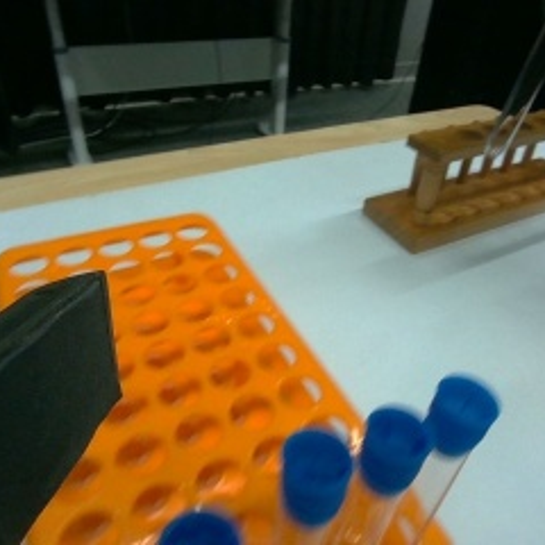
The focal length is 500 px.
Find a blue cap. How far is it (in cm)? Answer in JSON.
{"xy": [316, 459], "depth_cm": 10.7}
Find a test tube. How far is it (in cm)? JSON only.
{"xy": [464, 407], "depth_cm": 12.6}
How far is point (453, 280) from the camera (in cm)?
36.7
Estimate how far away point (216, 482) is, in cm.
17.9
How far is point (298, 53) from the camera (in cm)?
238.7
